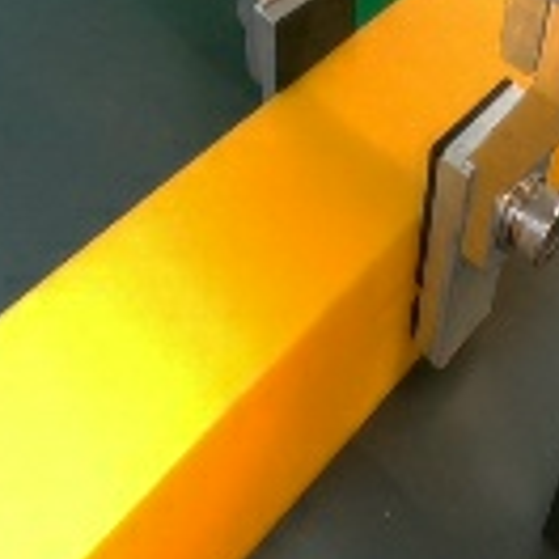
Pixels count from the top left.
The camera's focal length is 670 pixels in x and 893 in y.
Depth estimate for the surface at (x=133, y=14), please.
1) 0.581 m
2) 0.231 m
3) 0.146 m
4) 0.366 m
2) 0.231 m
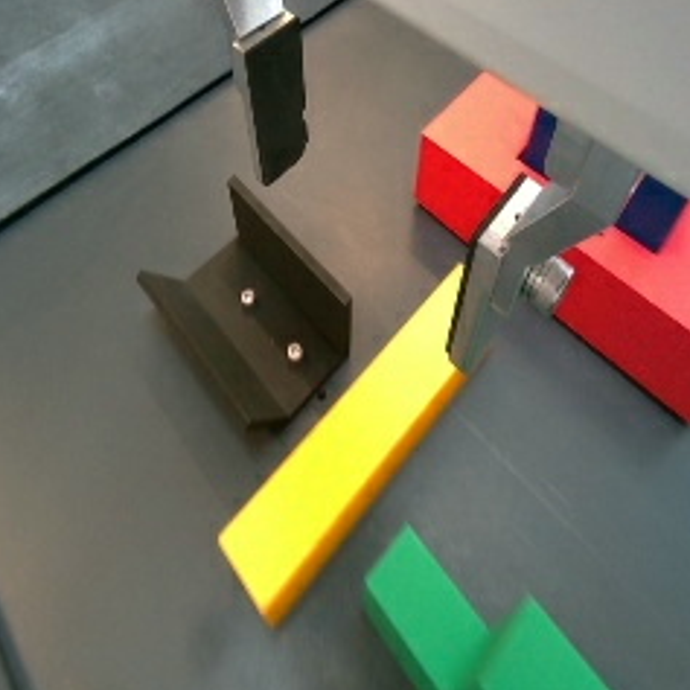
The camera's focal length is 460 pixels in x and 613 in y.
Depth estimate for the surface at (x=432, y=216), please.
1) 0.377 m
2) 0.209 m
1) 0.377 m
